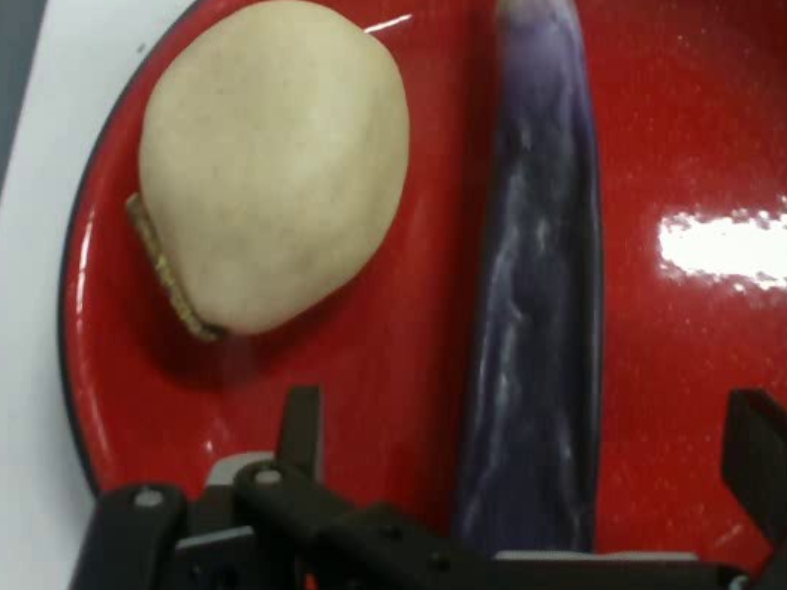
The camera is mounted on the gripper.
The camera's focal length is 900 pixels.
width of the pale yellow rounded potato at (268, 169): 3.2 inches.
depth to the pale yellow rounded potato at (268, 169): 8.7 inches.
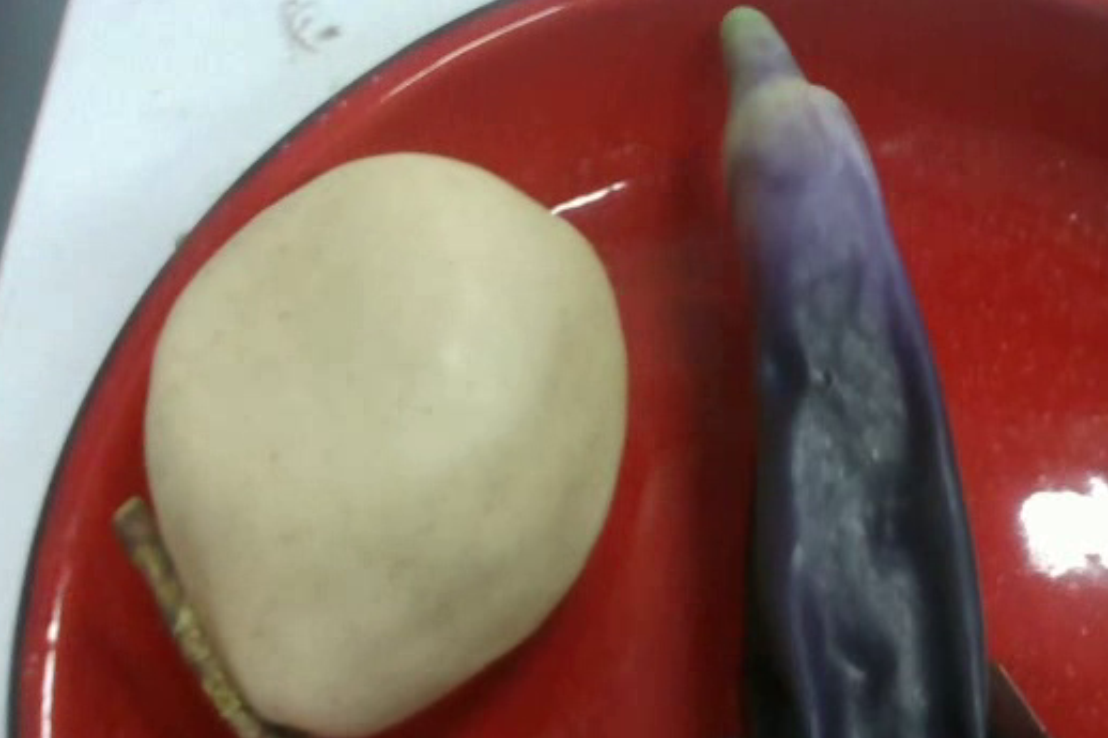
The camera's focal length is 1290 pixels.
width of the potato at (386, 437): 3.3 inches.
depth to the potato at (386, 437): 7.0 inches.
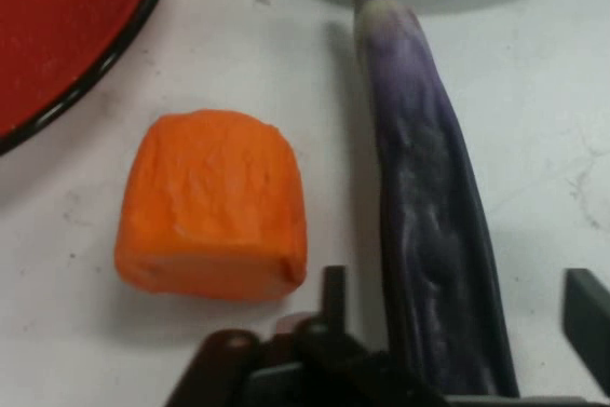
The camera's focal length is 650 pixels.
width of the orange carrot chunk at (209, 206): 2.2 inches.
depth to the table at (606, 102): 9.8 inches.
